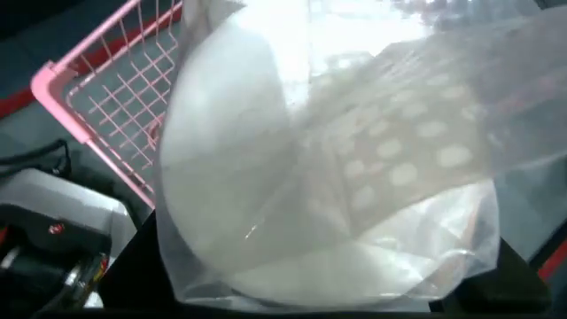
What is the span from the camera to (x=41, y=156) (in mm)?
817

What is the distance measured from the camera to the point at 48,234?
0.714m

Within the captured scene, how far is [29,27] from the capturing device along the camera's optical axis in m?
0.783

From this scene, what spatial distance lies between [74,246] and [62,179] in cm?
17.5

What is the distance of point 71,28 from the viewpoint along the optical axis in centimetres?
81.3

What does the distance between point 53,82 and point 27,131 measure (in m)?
0.754

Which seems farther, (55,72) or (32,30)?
(32,30)

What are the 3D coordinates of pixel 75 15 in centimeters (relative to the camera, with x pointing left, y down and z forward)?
(57.5, -40.6, 81.0)

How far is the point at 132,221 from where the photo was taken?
78.4 centimetres

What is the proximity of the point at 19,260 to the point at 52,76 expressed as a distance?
0.650 metres

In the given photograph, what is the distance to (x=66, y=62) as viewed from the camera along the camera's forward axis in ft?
1.002

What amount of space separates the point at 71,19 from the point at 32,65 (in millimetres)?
166

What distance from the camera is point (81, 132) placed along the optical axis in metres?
0.310

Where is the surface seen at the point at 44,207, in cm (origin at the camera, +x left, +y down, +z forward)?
(57.7, 11.8, 70.7)

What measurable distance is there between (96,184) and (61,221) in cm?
15.8

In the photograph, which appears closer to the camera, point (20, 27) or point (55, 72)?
point (55, 72)

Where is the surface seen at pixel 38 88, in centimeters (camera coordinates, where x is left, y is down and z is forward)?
(24.6, -7.3, 29.4)

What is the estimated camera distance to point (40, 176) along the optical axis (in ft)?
2.338

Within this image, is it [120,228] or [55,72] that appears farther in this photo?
[120,228]

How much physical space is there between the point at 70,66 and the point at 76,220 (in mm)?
568

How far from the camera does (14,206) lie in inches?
26.84
